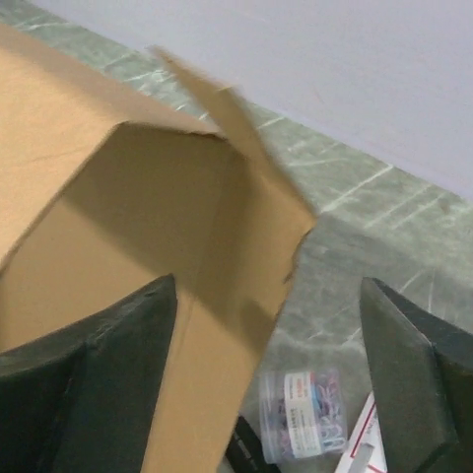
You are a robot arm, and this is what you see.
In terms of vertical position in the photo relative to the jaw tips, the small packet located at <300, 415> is further down.
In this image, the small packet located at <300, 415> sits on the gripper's right.
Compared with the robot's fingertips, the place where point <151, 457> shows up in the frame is lower.
